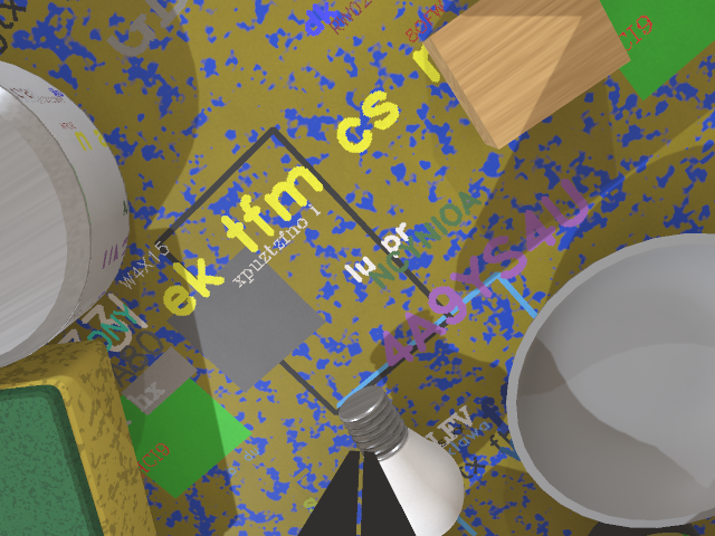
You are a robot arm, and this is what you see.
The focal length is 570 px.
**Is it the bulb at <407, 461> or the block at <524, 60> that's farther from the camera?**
bulb

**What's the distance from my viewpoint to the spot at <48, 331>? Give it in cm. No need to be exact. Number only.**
15

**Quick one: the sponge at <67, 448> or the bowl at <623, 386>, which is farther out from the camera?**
bowl

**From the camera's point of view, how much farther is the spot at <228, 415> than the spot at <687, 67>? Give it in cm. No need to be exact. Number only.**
3

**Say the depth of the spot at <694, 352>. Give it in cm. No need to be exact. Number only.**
19

